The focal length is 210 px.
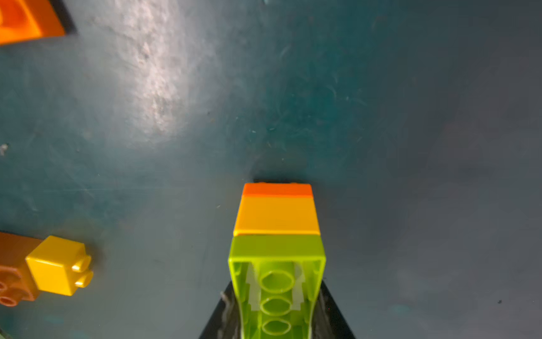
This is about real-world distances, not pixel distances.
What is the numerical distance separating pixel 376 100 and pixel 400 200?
56 millimetres

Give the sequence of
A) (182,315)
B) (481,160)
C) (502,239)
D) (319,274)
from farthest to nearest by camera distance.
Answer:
1. (182,315)
2. (502,239)
3. (481,160)
4. (319,274)

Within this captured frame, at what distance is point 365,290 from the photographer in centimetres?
15.6

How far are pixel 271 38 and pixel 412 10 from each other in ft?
0.167

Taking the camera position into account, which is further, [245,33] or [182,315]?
[182,315]

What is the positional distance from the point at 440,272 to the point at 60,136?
0.235 m

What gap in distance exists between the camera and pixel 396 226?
125 mm

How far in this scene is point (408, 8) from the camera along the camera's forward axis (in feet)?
0.247

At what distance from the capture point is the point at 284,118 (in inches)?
3.75

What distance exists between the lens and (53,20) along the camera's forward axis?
7.5cm

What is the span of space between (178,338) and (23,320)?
0.131 m

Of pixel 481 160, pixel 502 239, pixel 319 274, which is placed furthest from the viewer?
pixel 502 239

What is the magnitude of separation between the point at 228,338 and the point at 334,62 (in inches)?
4.00

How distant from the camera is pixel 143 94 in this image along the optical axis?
3.58 inches

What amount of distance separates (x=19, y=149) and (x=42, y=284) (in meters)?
0.080

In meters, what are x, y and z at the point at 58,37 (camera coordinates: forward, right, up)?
(0.081, -0.080, 0.046)

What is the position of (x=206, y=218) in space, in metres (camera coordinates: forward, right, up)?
(0.125, -0.037, -0.027)

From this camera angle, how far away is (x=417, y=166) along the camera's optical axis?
0.106 metres

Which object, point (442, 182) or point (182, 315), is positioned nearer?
point (442, 182)

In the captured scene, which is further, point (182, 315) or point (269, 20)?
point (182, 315)

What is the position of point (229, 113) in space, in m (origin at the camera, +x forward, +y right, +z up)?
(0.095, -0.018, 0.023)

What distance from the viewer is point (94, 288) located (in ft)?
0.525

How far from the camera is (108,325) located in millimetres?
188
